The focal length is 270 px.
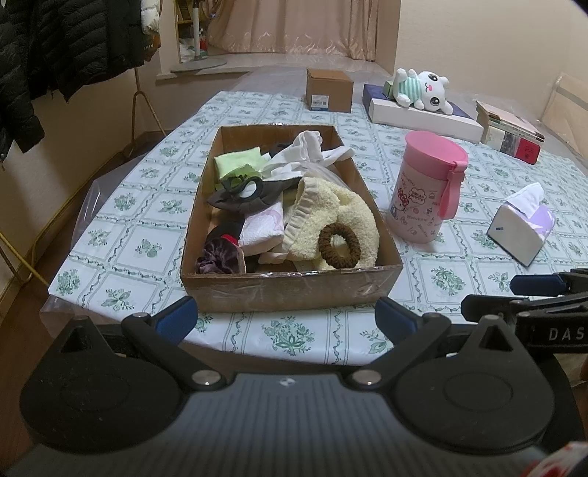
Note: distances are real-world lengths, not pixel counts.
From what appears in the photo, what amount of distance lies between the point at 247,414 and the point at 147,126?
204.3 cm

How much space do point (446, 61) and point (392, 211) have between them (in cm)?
149.8

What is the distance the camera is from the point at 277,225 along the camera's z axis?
0.296 metres

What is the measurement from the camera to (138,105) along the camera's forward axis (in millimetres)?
1452

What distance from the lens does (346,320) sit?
0.276 meters

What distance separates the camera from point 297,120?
67.8cm

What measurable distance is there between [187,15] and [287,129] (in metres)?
1.790

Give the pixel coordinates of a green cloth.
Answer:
[237,163]

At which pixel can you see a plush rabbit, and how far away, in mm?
(422,90), 625 mm

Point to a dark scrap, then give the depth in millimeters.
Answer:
(239,200), 346 millimeters

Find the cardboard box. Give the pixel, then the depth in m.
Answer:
(290, 289), 0.255 m

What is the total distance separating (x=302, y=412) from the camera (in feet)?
0.158

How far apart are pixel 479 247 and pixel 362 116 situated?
53.0cm

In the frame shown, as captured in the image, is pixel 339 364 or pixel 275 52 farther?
pixel 275 52

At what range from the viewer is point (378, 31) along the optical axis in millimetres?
1613

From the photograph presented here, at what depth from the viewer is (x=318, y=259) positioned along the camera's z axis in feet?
0.969

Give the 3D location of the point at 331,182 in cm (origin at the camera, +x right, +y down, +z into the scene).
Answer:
(5.5, -6.0, 33.2)

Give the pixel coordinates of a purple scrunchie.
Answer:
(215, 257)

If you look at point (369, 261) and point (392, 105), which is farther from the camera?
point (392, 105)

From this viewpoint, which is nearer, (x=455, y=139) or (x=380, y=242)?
(x=380, y=242)

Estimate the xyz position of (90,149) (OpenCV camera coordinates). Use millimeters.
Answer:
(-1094, -459, 1190)

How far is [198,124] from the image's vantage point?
2.112 ft

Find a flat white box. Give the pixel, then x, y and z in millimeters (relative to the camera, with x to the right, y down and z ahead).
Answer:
(422,115), at (381, -326, 655)
